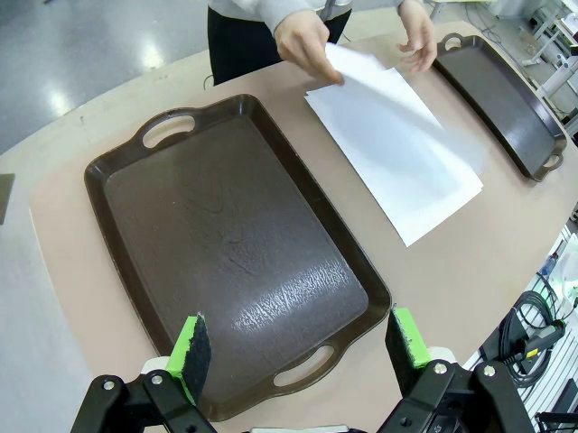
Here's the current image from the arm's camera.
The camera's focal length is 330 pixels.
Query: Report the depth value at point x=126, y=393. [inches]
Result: About 3.3 inches.
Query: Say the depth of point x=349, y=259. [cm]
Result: About 43.3 centimetres.
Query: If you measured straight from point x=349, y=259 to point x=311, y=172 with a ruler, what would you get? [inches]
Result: About 5.1 inches.
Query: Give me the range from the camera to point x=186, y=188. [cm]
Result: About 43.9 centimetres.
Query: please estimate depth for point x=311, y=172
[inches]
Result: About 17.6 inches.
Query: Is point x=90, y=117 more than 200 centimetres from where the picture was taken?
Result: No.
